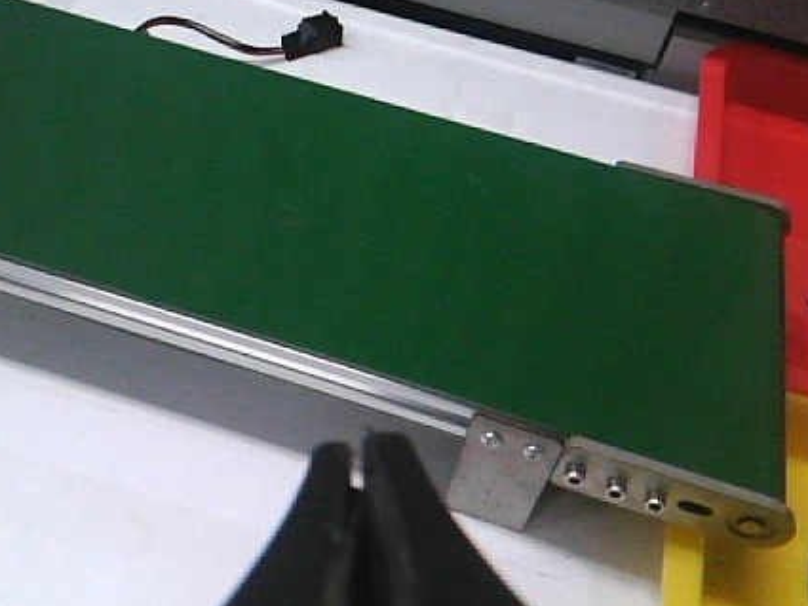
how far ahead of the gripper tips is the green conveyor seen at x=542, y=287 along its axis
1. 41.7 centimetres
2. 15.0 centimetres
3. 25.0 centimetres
3.
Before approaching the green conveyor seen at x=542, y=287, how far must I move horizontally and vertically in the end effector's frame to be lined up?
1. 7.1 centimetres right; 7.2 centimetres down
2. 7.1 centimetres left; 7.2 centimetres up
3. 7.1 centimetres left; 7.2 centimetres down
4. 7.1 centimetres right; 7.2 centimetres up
1.
